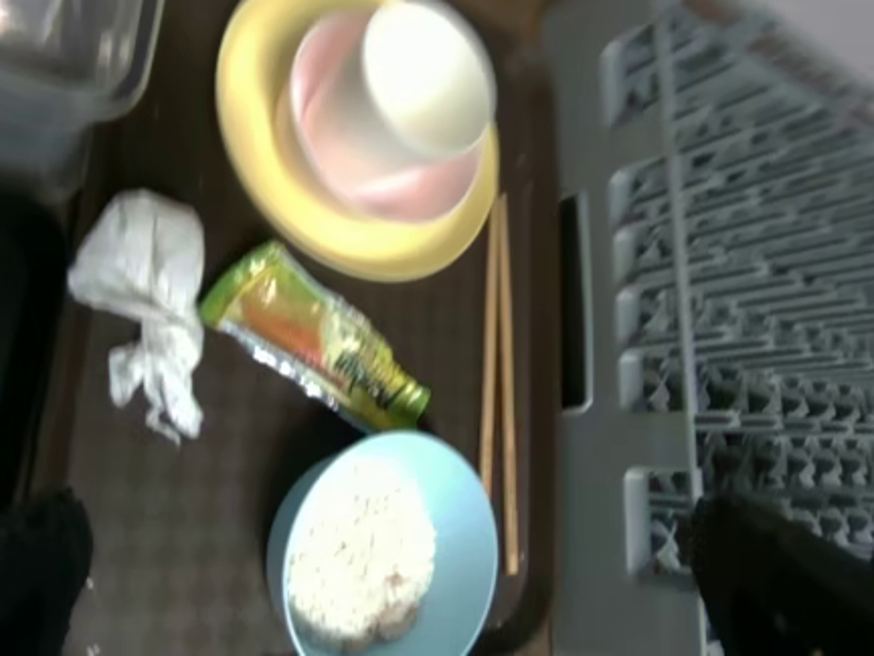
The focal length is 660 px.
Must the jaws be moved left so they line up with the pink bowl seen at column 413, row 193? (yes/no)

No.

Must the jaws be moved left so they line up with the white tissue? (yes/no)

Yes.

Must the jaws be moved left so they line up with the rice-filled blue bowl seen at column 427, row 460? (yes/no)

No.

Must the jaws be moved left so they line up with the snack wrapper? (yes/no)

Yes.

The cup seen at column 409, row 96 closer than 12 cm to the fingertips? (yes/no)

No.

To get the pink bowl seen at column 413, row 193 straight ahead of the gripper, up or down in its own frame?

Down.

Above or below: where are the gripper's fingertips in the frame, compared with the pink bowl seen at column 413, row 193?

Below.

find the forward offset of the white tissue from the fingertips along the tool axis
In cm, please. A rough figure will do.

Roughly 19 cm.

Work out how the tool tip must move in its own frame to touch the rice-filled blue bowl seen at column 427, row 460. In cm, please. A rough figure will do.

Right by 2 cm / down by 15 cm / forward by 19 cm.

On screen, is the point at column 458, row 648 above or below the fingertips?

Below.

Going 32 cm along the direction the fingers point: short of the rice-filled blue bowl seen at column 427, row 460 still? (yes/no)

No.

